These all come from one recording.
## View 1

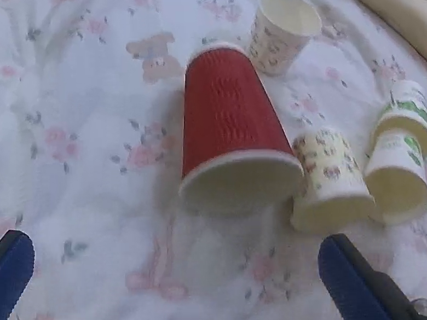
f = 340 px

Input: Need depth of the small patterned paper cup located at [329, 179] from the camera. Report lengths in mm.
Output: 229
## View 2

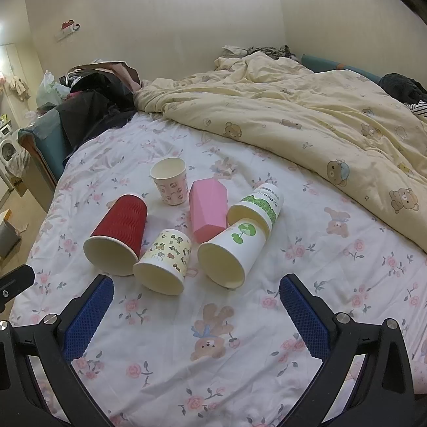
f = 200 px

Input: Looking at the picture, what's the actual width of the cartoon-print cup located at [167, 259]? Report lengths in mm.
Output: 57
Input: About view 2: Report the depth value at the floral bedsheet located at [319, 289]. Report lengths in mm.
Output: 223
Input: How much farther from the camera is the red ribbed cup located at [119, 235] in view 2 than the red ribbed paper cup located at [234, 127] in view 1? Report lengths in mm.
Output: 42
